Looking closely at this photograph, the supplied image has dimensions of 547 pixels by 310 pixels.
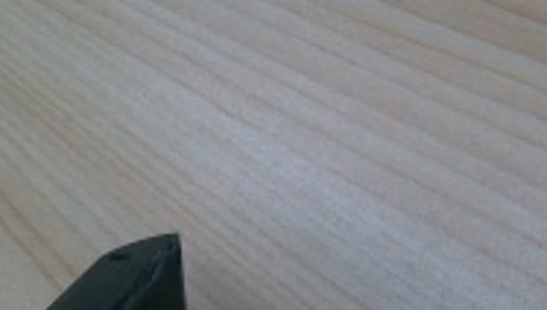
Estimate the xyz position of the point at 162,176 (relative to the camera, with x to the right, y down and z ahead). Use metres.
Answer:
(-0.021, 0.005, 0.128)

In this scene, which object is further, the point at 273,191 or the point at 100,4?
the point at 100,4

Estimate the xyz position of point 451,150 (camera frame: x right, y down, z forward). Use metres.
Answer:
(0.036, -0.001, 0.125)

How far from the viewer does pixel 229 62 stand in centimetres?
14.4

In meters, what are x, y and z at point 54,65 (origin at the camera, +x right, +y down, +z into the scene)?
(-0.047, -0.019, 0.149)

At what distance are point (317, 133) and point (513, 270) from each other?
0.156 ft

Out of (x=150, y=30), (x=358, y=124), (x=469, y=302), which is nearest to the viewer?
(x=469, y=302)

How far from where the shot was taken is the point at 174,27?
0.500ft

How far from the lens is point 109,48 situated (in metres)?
0.151

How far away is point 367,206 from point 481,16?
58mm

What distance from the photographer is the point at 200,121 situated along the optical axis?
13.6 centimetres

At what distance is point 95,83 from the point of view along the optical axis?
0.475ft

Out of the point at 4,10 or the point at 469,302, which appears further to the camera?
the point at 4,10

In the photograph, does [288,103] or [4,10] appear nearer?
[288,103]

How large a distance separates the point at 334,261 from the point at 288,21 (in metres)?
0.062

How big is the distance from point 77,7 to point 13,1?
0.016 meters

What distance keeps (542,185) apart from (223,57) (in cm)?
7.3

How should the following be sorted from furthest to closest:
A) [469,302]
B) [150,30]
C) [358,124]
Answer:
[150,30] > [358,124] > [469,302]

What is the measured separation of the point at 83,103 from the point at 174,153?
25 millimetres

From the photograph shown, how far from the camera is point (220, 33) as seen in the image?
5.90 inches

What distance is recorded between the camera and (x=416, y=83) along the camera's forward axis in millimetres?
136

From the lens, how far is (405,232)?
11.5 cm

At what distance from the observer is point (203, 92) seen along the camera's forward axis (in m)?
0.140
